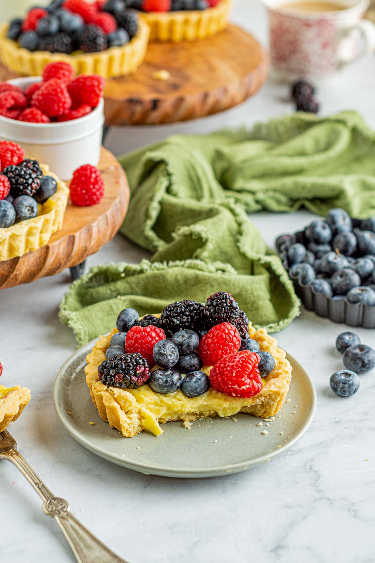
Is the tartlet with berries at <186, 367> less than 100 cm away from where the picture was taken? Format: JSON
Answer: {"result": true}
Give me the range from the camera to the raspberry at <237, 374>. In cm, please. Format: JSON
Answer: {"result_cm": 52.3}
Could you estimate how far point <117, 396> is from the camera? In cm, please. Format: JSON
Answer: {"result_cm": 52.4}
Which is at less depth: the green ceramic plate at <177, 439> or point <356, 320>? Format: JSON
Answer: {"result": "green ceramic plate at <177, 439>"}
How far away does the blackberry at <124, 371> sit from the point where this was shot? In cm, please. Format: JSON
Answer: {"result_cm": 52.3}
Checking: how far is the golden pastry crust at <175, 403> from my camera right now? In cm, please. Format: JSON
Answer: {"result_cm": 52.9}
